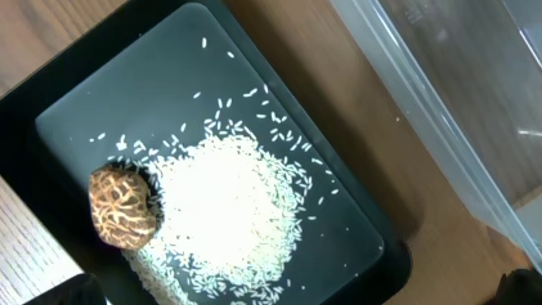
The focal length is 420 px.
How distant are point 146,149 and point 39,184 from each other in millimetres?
82

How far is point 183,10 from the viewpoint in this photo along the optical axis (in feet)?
1.04

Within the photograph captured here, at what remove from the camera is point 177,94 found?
321mm

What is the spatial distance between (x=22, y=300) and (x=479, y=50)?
0.41m

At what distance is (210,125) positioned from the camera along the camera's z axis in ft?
1.06

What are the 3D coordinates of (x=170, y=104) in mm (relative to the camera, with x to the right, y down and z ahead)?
(-75, -36, 322)

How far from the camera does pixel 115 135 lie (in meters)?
0.33

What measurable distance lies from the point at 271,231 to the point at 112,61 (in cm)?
17.6

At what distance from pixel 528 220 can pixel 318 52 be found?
0.20 m

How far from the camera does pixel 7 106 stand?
306mm

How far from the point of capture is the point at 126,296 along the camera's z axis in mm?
325

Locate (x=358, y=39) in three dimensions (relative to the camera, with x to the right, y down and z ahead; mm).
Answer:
(67, -86, 311)

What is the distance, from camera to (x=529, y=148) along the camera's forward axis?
1.064 feet

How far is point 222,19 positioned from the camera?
1.018ft

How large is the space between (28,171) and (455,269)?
1.120 feet

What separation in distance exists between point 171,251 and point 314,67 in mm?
181

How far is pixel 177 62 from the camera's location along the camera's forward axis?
0.32 m

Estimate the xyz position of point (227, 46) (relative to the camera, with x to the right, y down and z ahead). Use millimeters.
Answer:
(-32, -80, 318)
